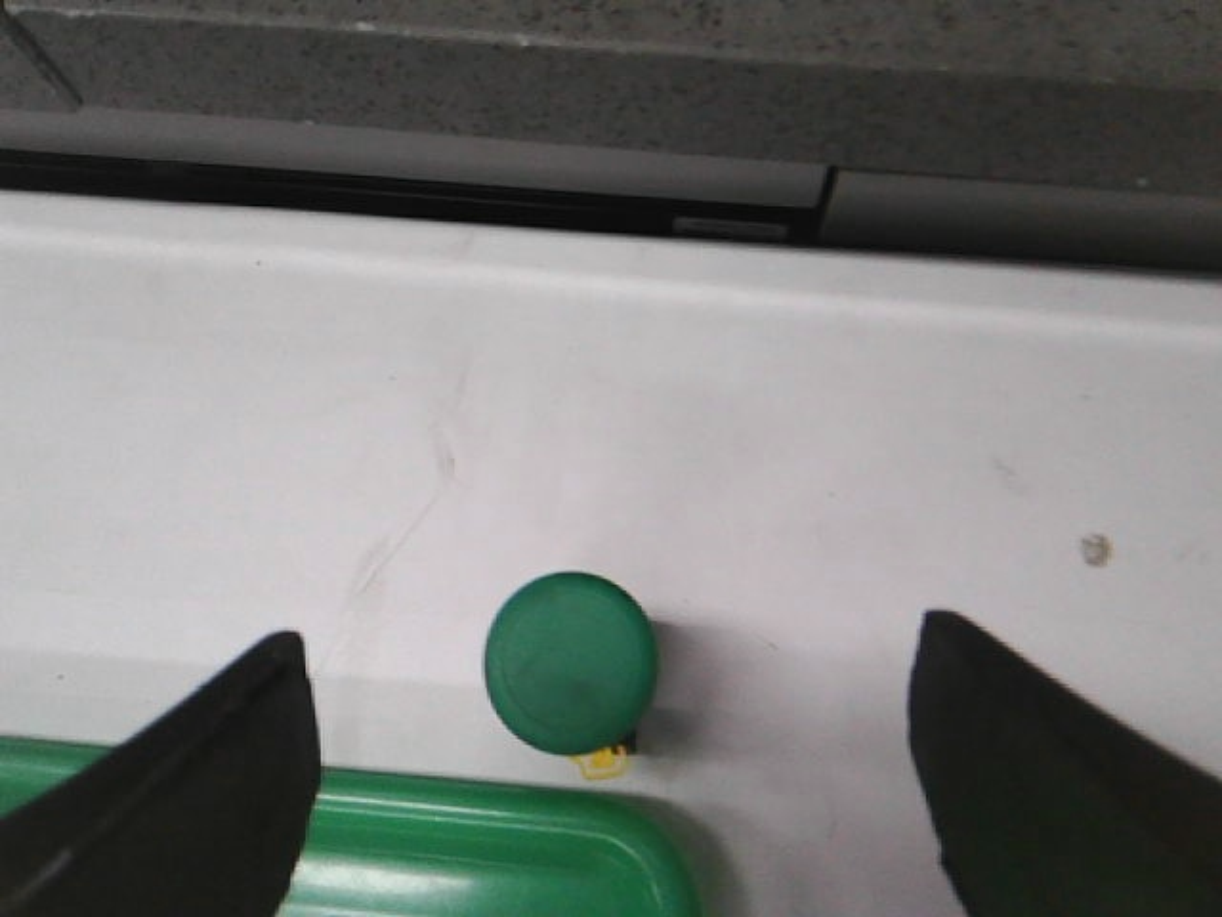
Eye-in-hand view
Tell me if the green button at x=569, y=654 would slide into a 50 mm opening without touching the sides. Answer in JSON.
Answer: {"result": true}
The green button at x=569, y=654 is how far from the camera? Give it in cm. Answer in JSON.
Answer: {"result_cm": 20.2}
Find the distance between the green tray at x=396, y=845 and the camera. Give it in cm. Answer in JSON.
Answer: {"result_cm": 25.6}
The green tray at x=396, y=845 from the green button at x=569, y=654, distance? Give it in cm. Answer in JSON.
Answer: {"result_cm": 9.7}
